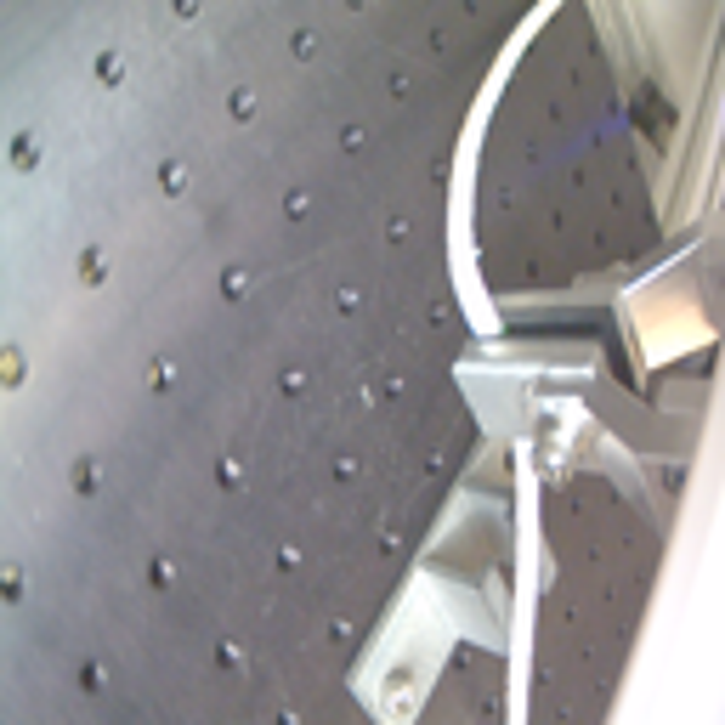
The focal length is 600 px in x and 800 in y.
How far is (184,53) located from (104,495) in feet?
0.26

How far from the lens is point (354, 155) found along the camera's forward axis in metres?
0.17

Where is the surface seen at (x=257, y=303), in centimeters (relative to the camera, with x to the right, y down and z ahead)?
(-2.5, -1.2, 14.8)

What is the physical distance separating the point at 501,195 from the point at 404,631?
0.12m

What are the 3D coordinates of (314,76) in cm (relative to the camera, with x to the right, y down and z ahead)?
(-1.2, -6.0, 15.9)

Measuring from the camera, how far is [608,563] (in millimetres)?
251

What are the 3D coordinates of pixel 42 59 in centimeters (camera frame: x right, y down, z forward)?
(-7.0, -5.1, 11.5)

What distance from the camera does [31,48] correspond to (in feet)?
0.37

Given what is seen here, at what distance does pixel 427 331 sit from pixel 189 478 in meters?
0.08

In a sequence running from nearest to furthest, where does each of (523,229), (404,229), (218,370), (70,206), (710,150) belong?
(70,206) → (218,370) → (404,229) → (523,229) → (710,150)

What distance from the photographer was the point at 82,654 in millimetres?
119

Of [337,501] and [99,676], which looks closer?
[99,676]

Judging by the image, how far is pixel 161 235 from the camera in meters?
0.13

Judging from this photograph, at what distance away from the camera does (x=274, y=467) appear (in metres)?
0.15

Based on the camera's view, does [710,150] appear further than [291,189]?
Yes

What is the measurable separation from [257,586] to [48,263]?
7.7 centimetres

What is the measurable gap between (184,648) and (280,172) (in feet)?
0.30

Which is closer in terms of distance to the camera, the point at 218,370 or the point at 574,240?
the point at 218,370

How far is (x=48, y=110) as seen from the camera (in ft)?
0.38

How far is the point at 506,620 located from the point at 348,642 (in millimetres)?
46

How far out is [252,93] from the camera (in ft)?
0.48

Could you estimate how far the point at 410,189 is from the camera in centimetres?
17.9

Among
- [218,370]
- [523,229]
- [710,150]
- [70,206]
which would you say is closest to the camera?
[70,206]
